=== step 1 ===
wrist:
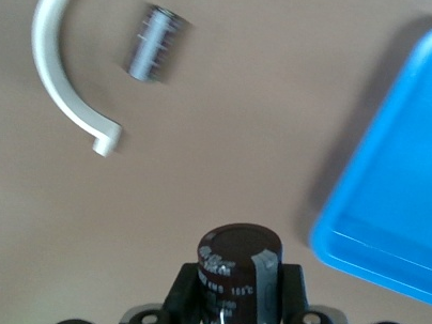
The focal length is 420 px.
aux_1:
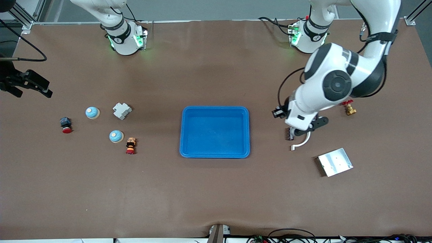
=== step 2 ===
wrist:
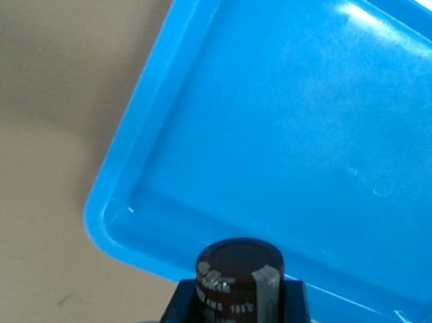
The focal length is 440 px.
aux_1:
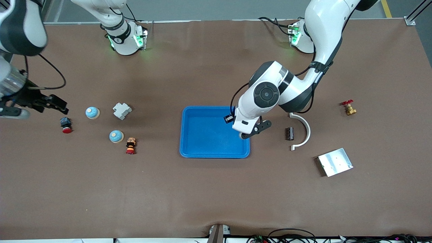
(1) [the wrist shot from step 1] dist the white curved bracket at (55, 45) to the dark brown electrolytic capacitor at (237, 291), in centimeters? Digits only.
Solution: 32.9
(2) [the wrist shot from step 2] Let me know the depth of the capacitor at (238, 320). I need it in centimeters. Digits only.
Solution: 13.8
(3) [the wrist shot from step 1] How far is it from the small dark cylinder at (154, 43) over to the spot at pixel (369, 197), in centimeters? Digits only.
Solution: 25.5
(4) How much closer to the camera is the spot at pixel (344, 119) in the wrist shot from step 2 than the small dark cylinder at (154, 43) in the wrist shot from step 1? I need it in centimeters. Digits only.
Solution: 4.9
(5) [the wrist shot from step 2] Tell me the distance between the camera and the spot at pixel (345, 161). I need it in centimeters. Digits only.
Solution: 31.6
